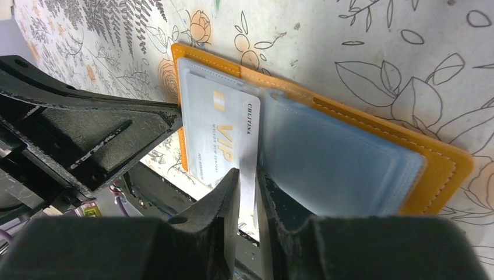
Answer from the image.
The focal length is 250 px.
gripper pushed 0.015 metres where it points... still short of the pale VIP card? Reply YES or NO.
YES

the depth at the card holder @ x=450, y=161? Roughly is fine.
0.08 metres

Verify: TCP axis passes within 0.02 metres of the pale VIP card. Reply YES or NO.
NO

